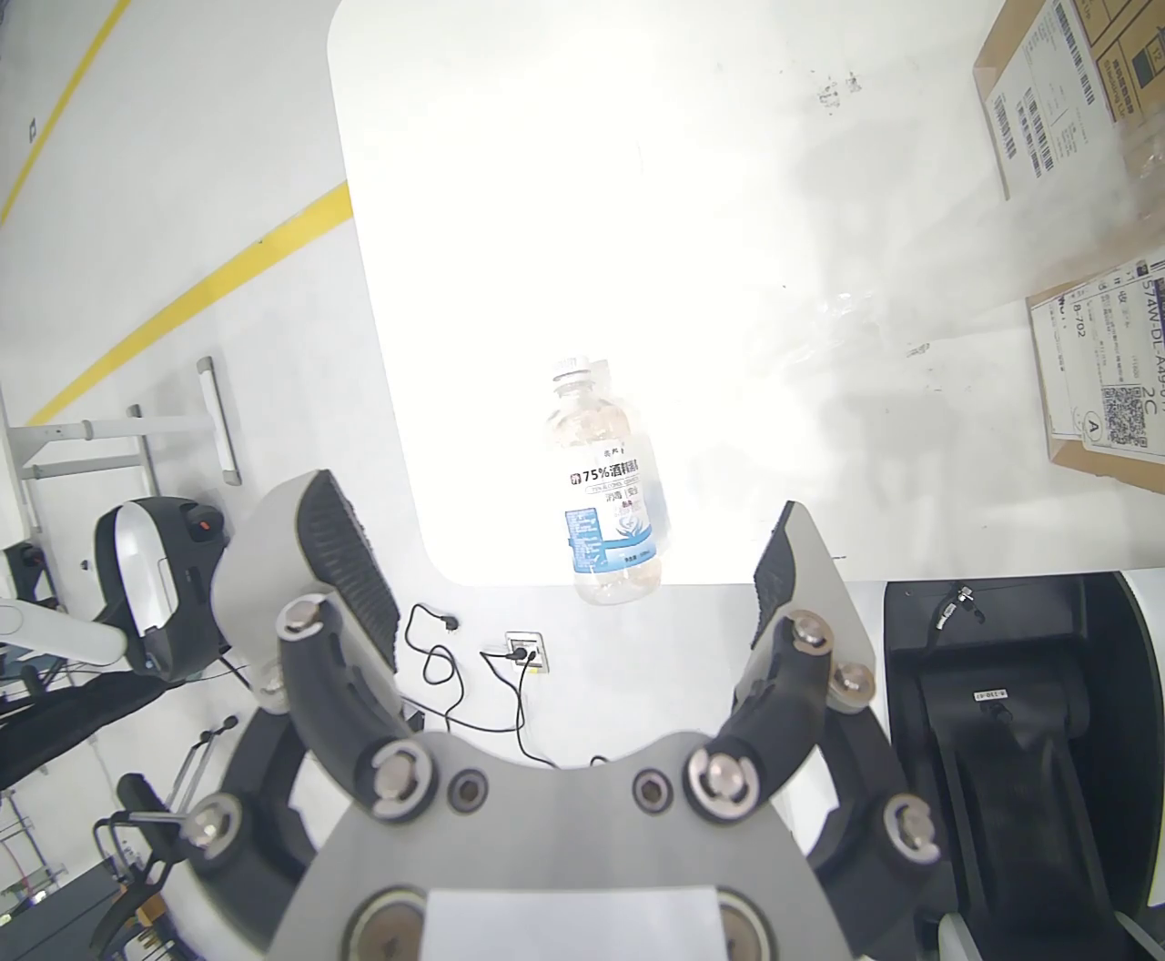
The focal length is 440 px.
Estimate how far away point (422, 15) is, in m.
0.35
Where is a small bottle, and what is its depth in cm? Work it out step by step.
Location: (608, 525)
Edge pixels: (560, 486), (639, 473)
Span in the image = √((639 - 560)² + (486 - 473)²) = 80 px
Real span ≈ 5.7 cm
Distance = focal length · real span / span in the image = 440 · 5.7 / 80 = 31.4 cm
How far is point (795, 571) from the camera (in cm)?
10.6
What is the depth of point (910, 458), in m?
0.27
